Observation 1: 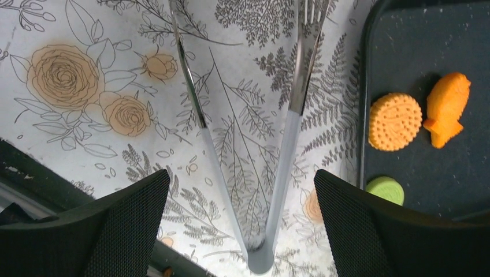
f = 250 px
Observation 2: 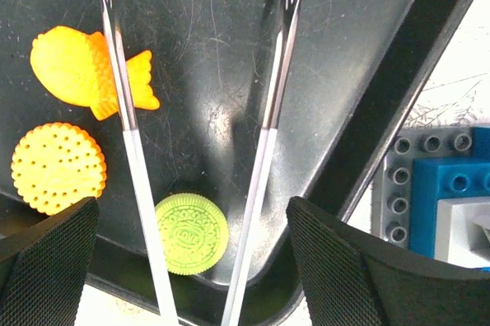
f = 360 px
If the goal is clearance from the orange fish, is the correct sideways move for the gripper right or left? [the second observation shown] right
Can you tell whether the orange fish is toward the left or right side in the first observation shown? right
